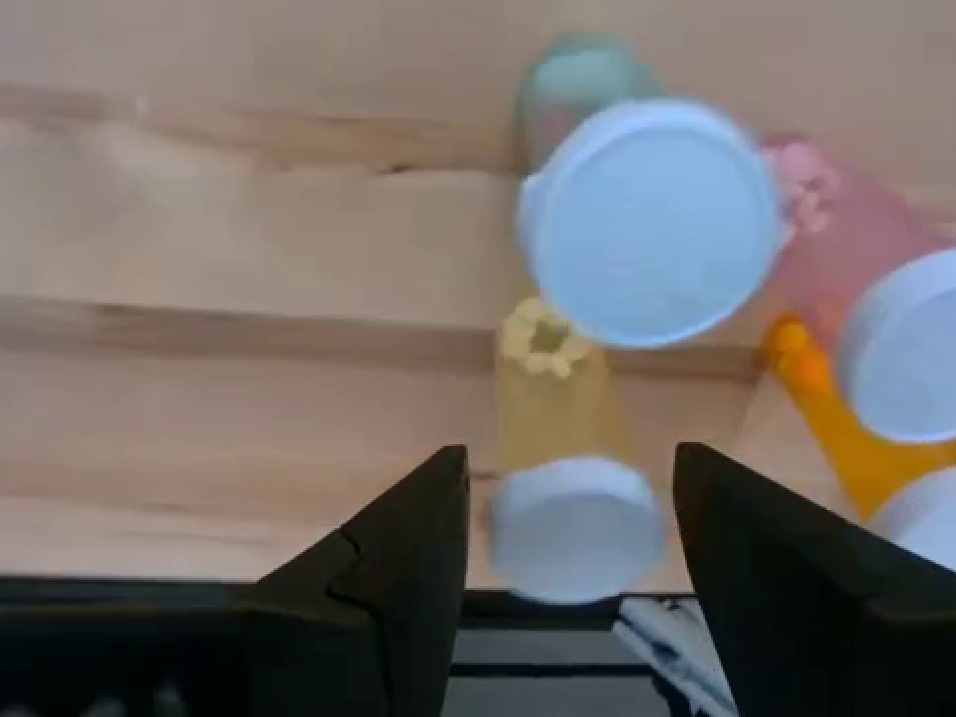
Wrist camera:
The end effector reaches the yellow bottle at pixel [552, 423] with its fingertips after moving 0.5 centimeters left, 0.9 centimeters up and 0.2 centimeters back.
